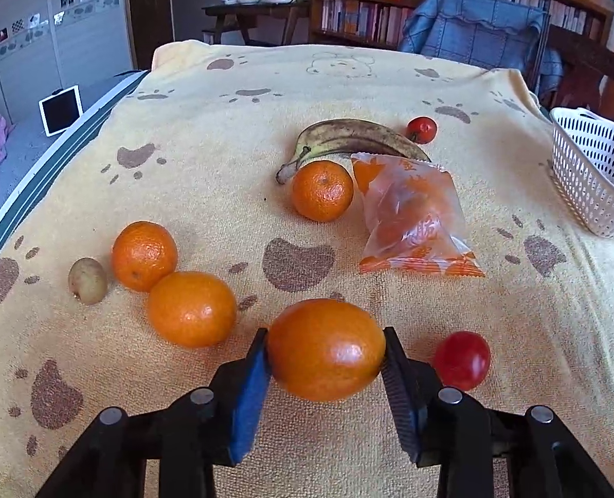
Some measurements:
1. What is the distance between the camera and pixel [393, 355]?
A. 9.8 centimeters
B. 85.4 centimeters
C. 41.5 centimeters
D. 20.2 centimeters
A.
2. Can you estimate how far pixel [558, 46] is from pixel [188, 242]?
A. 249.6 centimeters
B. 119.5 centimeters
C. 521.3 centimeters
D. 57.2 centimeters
B.
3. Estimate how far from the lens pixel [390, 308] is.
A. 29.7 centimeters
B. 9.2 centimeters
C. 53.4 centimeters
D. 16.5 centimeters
D.
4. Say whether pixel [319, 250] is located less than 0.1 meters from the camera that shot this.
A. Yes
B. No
B.
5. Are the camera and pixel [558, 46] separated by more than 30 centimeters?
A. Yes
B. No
A.
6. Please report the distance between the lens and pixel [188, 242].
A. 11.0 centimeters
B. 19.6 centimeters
B.
